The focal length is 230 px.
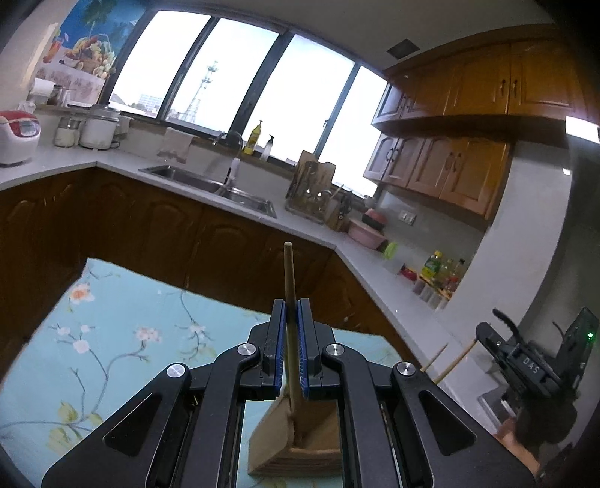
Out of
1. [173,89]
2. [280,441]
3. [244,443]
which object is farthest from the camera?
[173,89]

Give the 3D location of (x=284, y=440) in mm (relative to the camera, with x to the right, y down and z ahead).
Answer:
(-4, 161, 142)

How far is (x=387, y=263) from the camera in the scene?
1.195 m

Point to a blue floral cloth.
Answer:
(113, 357)

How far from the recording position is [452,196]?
33.12 inches

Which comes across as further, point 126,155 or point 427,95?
point 126,155

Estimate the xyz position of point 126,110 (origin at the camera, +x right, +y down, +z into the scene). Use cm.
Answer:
(-129.1, -107.6, 126.2)

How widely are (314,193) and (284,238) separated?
0.459m

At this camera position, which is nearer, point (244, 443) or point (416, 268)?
point (244, 443)

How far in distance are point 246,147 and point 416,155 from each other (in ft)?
3.652

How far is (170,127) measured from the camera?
139.8cm

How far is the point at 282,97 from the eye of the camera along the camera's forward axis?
154.8 cm

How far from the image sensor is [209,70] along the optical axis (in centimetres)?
136.5

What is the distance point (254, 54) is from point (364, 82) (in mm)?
965

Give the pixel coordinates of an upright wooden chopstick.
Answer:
[289,274]

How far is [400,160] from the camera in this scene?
4.321 feet

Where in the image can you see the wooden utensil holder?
(311,451)

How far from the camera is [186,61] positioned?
127.1 cm

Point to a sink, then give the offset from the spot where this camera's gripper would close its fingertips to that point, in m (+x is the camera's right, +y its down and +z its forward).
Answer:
(210, 184), offset (-0.494, -0.424, 1.236)

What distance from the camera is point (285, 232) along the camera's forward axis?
46.15 inches

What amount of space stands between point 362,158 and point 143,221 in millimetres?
1699
